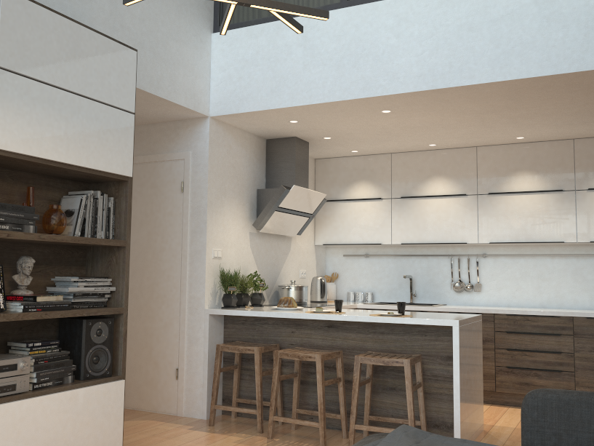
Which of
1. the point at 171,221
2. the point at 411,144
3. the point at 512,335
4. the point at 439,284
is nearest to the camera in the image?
the point at 171,221

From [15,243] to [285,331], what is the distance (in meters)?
2.24

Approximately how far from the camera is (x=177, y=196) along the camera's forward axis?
5.30 m

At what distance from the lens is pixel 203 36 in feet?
16.9

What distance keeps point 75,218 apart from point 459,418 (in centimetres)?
268

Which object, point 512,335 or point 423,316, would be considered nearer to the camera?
point 423,316

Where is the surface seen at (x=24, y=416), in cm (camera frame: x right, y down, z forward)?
(-132, 93, 309)

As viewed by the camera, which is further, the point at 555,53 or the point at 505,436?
the point at 505,436

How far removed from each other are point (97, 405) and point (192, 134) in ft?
8.12

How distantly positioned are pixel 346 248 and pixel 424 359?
2760 mm

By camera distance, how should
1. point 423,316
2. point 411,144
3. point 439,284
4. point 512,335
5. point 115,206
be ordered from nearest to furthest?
point 115,206
point 423,316
point 512,335
point 411,144
point 439,284

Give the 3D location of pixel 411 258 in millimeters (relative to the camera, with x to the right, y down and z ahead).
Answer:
(1210, 374, 6853)

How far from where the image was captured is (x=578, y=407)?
2705mm

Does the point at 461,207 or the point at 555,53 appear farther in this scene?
the point at 461,207

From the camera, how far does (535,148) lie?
609 cm

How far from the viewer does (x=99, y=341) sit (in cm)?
363

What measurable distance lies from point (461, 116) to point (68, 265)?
318 cm

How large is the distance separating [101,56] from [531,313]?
4.19 meters

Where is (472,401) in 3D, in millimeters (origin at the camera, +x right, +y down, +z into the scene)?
(1210, 1231, 4526)

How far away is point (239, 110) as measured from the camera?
510cm

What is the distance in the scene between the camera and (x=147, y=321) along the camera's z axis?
5.33 m

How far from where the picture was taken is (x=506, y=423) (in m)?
5.10

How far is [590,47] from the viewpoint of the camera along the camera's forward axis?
401 cm
